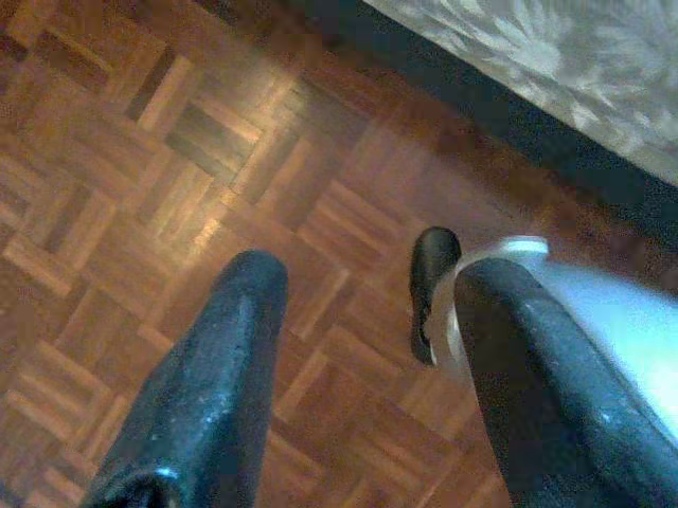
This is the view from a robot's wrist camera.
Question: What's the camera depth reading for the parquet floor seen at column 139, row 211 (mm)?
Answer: 711 mm.

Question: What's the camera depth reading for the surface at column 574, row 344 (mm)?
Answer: 65 mm.

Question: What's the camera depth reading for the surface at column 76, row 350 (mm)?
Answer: 739 mm.

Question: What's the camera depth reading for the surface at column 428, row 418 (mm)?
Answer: 684 mm.

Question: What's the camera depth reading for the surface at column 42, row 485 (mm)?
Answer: 759 mm.

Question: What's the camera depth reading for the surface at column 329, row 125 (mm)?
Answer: 665 mm.

